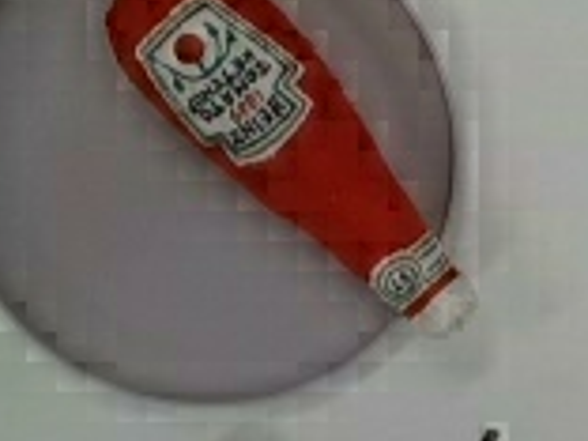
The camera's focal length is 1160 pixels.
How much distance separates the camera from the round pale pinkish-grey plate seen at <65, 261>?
Roughly 60 cm.
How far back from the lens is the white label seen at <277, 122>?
Roughly 54 cm.
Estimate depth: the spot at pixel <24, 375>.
Roughly 60 cm.
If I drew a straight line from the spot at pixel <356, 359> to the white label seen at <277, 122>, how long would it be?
Roughly 13 cm.
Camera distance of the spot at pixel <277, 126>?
Roughly 54 cm.
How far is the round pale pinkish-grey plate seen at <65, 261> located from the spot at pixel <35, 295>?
Roughly 2 cm.
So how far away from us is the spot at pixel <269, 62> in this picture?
Roughly 54 cm.
